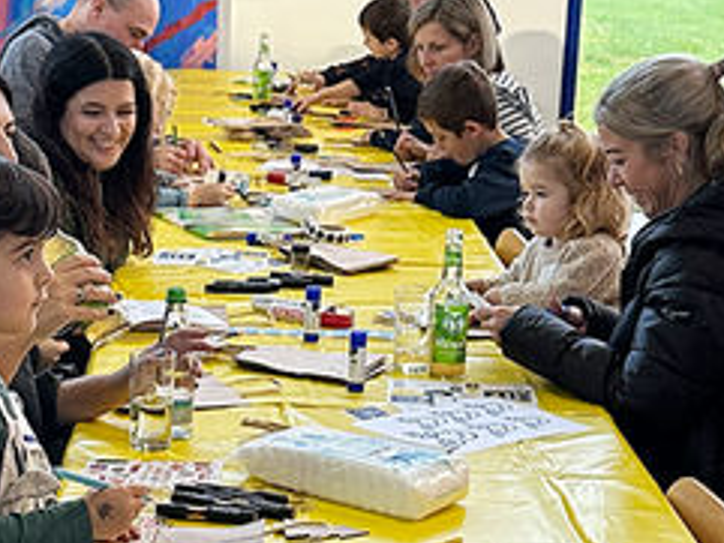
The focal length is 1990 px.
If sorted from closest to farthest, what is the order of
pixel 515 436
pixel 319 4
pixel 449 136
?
pixel 515 436 → pixel 449 136 → pixel 319 4

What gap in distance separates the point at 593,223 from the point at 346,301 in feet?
2.04

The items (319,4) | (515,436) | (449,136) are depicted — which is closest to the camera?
(515,436)

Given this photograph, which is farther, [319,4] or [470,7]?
[319,4]

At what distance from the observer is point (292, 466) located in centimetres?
314

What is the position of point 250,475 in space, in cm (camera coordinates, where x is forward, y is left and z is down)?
(320, 18, 33)

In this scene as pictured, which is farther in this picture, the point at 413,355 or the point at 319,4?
the point at 319,4

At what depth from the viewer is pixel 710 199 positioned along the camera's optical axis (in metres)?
3.71

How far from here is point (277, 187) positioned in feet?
19.9

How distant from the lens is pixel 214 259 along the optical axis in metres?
5.01

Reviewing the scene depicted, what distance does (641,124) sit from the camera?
149 inches

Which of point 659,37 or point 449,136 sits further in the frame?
point 659,37

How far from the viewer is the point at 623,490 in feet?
10.5

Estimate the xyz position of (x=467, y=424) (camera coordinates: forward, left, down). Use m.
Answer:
(3.56, -0.19, 0.27)

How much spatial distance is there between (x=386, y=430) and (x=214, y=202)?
92.2 inches

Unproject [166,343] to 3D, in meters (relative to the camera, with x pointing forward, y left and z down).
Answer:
(3.57, 0.35, 0.13)

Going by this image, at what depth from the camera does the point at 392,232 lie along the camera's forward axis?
5459 mm

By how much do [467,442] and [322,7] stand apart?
19.0ft

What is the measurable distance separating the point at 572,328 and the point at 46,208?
51.1 inches

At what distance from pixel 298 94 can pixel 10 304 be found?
5.36m

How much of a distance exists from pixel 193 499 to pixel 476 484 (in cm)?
48

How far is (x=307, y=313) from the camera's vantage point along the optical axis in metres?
4.34

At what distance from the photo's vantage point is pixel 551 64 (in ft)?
29.8
